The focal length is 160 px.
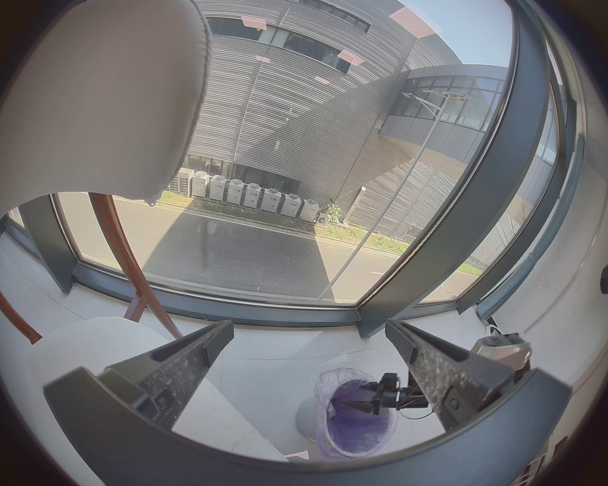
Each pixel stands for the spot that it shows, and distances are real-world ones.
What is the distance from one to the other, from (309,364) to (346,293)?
33.6 centimetres

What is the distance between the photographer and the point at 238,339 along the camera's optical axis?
533 millimetres

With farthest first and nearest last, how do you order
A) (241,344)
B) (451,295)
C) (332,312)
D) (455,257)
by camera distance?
(451,295) > (332,312) > (241,344) > (455,257)

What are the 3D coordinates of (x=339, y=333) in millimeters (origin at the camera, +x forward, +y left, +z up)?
(707, -171, -421)

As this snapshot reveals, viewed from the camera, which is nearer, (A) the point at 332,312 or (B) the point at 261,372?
(B) the point at 261,372

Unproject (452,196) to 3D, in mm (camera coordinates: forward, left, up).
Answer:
(403, -475, 150)

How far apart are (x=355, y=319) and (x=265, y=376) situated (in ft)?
1.556

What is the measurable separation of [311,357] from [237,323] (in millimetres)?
326

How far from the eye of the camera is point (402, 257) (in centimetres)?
57.2

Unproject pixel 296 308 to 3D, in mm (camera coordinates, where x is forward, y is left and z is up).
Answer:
(676, 30, -279)

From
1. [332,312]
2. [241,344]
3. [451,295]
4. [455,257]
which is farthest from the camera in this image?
[451,295]

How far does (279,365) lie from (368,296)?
483 mm

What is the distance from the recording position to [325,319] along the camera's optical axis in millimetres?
687

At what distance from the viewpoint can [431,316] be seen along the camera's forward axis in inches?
39.26

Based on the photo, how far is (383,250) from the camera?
0.561m

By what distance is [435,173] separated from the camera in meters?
0.386

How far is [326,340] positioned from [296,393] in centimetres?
26.1

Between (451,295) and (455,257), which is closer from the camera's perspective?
(455,257)

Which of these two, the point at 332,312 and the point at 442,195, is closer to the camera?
the point at 442,195

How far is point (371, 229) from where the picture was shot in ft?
1.654

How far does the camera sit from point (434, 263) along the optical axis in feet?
1.472

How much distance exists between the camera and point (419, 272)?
498 millimetres

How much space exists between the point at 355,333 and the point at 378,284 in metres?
0.280
